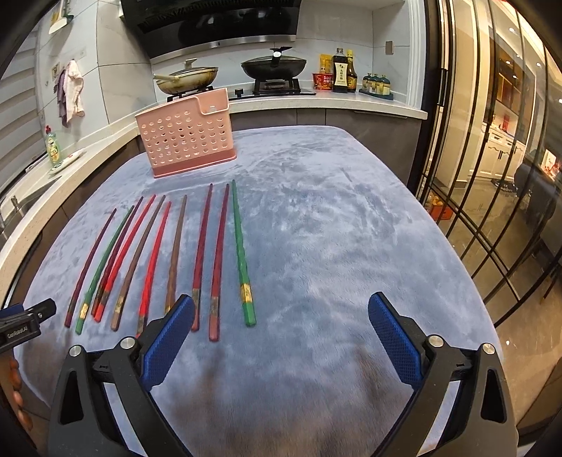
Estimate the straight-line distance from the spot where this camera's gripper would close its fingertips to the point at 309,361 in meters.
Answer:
0.058

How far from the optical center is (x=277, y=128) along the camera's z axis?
22.19 inches

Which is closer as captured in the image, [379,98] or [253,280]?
[253,280]

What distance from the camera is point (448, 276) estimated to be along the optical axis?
0.583ft

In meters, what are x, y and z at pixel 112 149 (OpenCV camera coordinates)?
(-0.586, -0.299, 0.536)

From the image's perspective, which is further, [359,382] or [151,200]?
[151,200]

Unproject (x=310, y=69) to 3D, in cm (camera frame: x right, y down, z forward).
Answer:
(17.6, -104.7, 106.2)

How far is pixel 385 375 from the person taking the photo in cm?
12.3

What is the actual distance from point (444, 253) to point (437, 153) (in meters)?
0.935

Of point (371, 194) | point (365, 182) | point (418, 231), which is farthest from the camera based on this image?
point (365, 182)

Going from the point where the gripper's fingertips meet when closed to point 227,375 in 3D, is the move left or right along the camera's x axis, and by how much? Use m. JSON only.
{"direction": "left", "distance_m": 0.041}

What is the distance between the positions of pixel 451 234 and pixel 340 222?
3.516 feet

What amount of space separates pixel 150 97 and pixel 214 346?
4.796 feet

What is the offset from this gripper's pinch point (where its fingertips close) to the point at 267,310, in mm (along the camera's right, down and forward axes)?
(-13, 24, 44)

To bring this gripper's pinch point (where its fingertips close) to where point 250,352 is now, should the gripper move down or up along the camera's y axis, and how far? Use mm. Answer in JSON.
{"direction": "down", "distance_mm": 51}

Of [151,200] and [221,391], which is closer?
[221,391]

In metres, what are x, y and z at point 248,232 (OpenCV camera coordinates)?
(-0.037, -0.004, 0.243)

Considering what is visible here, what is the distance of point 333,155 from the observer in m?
0.397

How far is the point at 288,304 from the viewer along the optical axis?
17.6 centimetres

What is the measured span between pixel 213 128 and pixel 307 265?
1.033 feet

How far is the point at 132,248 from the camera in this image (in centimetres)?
23.9

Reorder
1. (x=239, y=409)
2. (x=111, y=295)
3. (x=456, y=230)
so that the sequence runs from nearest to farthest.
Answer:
(x=239, y=409), (x=111, y=295), (x=456, y=230)

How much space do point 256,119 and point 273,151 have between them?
44.8cm

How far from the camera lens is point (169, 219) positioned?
27.7 centimetres

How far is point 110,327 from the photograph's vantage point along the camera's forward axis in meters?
0.155

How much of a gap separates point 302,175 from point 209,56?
1.246 metres

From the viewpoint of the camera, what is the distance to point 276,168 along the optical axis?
35.9cm
